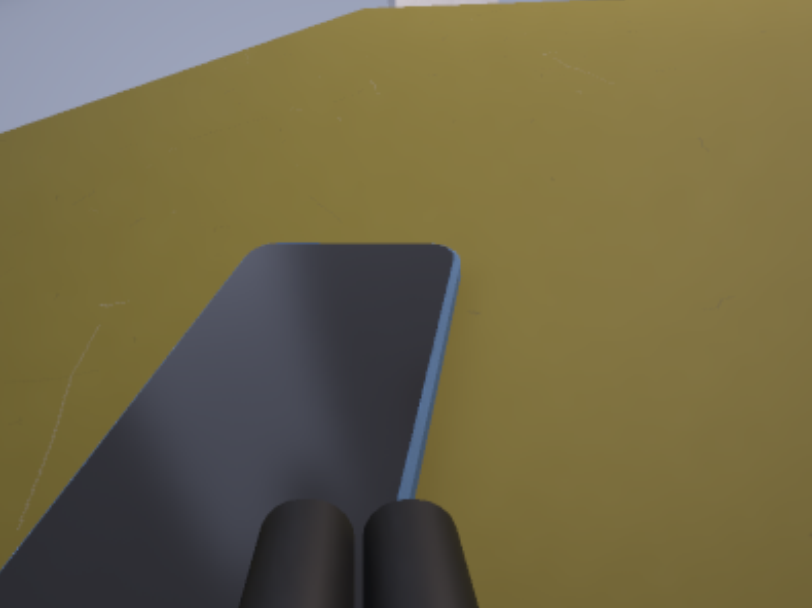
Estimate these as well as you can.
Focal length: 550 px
> Please find the distance between point 235,446 and the gripper's fingertips. Report lengths in inches.
The gap is 2.0 in.
> Forward distance along the gripper's pointing direction, fingertips to the phone in inches?
Estimated 1.6 in.
> How far forward is point 521,530, measured from the fingertips along where the gripper points in inches?
0.9 in along the approach axis.
